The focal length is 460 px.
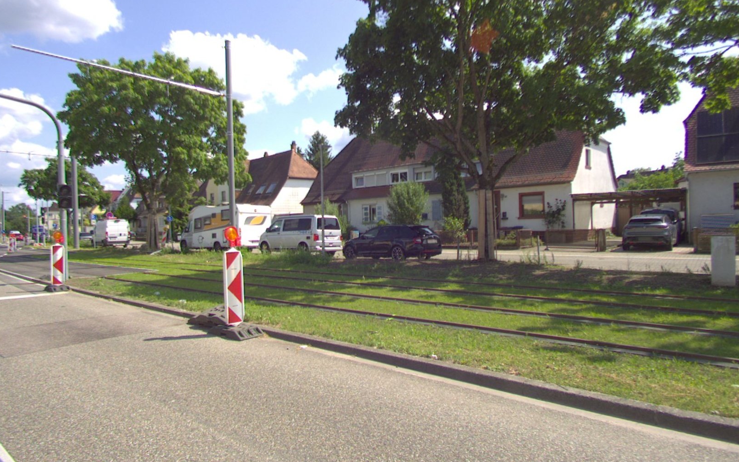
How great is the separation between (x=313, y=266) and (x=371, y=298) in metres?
7.61

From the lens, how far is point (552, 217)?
2705 cm

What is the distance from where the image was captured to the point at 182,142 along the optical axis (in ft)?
87.9

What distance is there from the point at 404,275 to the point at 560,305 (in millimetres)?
5825

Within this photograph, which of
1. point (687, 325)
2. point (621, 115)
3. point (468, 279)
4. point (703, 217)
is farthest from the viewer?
point (703, 217)

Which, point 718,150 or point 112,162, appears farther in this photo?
point 112,162

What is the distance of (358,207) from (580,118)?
2296cm

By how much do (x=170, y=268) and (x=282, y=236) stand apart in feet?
17.4

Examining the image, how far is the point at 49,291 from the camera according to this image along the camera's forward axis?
37.8 feet

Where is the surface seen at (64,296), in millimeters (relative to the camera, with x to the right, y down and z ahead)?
(-7740, 1608, 11168)

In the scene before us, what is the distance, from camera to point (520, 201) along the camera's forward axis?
1121 inches

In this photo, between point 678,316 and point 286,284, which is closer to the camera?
point 678,316

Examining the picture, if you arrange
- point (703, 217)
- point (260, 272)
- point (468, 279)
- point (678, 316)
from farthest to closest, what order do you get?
point (703, 217) > point (260, 272) > point (468, 279) > point (678, 316)

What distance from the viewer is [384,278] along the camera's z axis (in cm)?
1361

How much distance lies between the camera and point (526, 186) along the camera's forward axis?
27.8 meters

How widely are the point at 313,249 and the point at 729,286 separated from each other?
14710 millimetres

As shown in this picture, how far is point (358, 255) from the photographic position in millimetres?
18769

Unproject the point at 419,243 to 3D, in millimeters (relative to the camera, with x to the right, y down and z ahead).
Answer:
(1833, 430, 17116)

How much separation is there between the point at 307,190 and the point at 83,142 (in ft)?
76.5

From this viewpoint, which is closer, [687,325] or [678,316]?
[687,325]

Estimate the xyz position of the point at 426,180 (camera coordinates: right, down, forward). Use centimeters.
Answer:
(417, -358, 3395)

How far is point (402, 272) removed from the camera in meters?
14.8

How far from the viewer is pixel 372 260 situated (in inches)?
684
